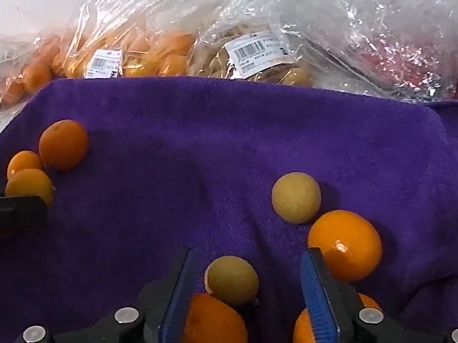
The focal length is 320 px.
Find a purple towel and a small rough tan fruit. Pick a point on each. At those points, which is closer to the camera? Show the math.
Purple towel: at (184, 163), depth: about 20.7 cm
Small rough tan fruit: at (294, 195), depth: about 15.8 cm
Compare the depths: 15.8 < 20.7
Answer: small rough tan fruit
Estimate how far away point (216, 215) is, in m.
0.174
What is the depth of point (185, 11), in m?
0.279
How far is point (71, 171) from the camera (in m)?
0.214
